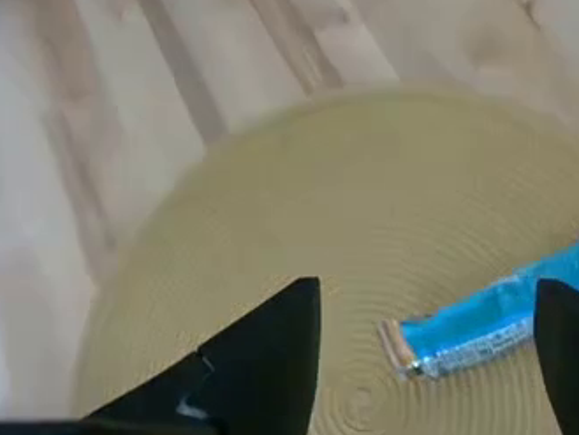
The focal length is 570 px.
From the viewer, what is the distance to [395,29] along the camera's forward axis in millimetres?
359

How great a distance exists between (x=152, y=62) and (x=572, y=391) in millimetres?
384

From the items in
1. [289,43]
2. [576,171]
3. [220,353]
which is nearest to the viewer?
[220,353]

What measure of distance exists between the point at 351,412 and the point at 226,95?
0.216 metres

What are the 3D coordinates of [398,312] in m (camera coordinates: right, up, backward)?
(0.061, -0.053, -0.314)

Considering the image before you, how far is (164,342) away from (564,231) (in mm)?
241

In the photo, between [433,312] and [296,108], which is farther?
[296,108]

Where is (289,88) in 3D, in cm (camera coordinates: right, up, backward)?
(0.1, 8.4, -37.3)

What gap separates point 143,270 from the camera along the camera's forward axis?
0.375 metres

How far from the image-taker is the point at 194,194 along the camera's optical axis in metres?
0.376

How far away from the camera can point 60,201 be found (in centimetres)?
41.1

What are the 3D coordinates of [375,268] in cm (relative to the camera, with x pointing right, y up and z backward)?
(5.0, -2.9, -32.4)

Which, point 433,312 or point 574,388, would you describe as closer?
point 574,388

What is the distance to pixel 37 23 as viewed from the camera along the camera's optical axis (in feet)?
1.506

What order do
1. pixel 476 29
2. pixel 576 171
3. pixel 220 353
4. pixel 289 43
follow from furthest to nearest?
1. pixel 289 43
2. pixel 476 29
3. pixel 576 171
4. pixel 220 353

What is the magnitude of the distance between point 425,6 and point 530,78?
0.279 ft

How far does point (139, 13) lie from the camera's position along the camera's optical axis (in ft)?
1.410

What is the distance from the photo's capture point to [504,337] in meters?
0.275

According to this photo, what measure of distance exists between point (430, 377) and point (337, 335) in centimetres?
5.8

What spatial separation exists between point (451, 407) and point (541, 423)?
4.6cm

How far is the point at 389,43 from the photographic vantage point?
1.173 ft

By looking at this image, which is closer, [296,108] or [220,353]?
[220,353]

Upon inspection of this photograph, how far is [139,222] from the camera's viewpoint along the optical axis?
1.265ft
